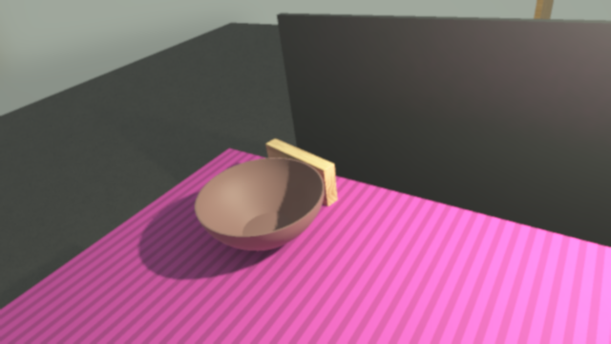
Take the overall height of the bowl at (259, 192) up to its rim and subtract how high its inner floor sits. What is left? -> Around 8.8 centimetres
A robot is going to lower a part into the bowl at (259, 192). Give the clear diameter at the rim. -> Around 22.8 centimetres
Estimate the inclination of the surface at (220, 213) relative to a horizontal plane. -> Around 49°
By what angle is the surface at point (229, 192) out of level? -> Around 56°
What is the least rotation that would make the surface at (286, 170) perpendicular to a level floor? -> Around 22°
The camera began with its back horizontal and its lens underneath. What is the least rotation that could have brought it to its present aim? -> Around 57°
